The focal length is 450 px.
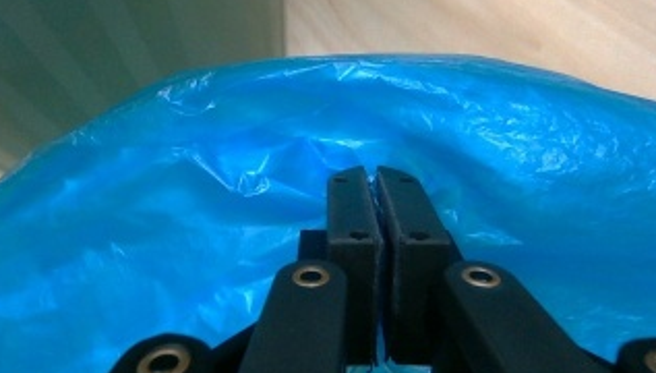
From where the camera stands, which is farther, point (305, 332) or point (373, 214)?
point (373, 214)

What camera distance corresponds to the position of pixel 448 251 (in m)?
0.08

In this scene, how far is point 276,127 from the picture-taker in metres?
0.14

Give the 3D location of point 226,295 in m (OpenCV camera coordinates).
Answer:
(-0.030, 0.032, 0.132)

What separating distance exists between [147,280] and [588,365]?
11.8 centimetres

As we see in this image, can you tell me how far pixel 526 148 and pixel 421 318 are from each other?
77mm

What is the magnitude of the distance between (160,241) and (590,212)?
0.421 ft

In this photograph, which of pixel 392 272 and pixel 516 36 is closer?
pixel 392 272

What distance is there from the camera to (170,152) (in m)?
0.14

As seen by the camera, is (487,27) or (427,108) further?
(487,27)

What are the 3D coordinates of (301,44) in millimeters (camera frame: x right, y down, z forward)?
(-16, -83, 262)

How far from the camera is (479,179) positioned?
13.6 cm

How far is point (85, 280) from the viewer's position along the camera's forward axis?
0.13 metres

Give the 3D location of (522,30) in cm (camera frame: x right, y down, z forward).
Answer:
(11.4, -9.1, 26.3)

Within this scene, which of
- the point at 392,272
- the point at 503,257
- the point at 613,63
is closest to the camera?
the point at 392,272

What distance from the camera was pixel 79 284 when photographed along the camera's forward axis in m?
0.13

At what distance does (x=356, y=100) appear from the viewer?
0.14m

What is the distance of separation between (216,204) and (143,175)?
25mm

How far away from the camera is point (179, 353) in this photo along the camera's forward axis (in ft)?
0.19

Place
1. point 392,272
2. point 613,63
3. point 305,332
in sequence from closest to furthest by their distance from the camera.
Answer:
point 305,332 → point 392,272 → point 613,63

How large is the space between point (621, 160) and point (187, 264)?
0.426ft

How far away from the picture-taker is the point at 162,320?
0.427 feet

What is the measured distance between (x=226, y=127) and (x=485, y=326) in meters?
0.11
